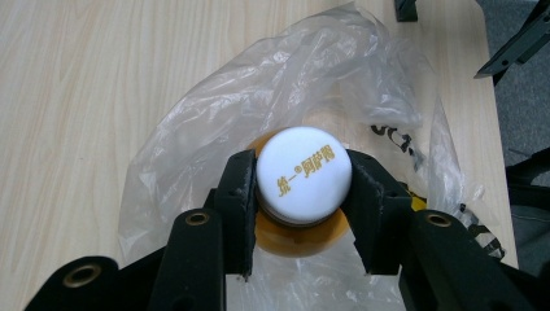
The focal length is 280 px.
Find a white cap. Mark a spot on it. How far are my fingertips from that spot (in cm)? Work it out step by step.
Where the fingertips would meet: pixel (299, 174), depth ~ 11.4 cm
White cap: pixel (304, 163), depth ~ 9.1 cm
Ahead = object depth - fingertip depth = 9.1 - 11.4 = -2.3 cm
Right of the fingertips ~ 0.0 cm
Down from the fingertips ~ -0.5 cm
Straight-line distance = sqrt(ahead**2 + right**2 + down**2) = sqrt((-2.3)**2 + 0.0**2 + (-0.5)**2) = 2.4 cm
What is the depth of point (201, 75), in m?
0.277
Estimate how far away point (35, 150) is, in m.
0.257
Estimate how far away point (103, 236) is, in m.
0.237
